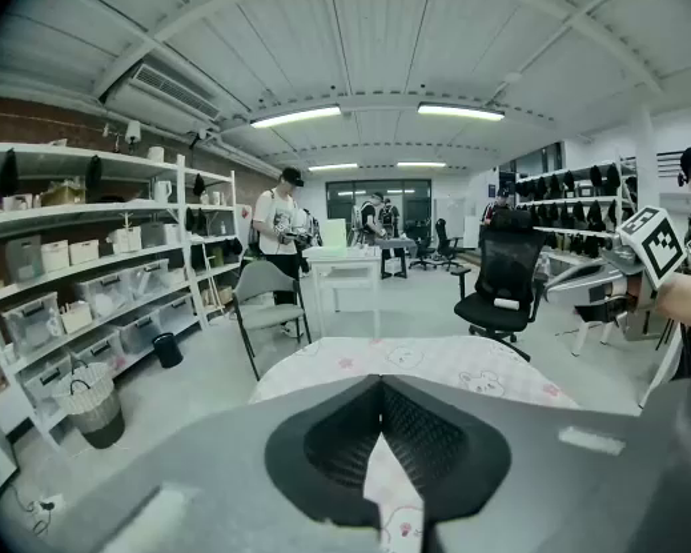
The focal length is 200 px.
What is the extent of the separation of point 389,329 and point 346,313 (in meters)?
0.64

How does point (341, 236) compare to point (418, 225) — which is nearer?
point (341, 236)

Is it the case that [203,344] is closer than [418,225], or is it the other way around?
[203,344]

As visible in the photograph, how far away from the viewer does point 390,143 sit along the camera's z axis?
3821mm

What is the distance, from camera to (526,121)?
1851mm

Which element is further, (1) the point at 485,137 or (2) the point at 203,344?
(1) the point at 485,137

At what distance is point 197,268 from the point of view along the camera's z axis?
2.33 m

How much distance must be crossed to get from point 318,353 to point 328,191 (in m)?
5.16

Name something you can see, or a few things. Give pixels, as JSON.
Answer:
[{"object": "tablecloth", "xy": [397, 501]}]

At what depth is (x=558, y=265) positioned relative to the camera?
2.02 metres

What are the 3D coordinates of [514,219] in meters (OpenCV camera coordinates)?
(1.249, -0.439, 1.159)

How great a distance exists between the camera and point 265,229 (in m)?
1.80

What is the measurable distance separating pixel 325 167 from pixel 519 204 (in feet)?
13.97

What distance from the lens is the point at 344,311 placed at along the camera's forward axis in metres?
2.49

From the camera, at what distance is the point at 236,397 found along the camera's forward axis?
120.7 centimetres

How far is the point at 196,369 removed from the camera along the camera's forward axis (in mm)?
1472

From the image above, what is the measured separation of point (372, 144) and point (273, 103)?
7.760 feet

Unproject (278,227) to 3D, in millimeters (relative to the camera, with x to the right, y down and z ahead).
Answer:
(-618, -451, 1814)
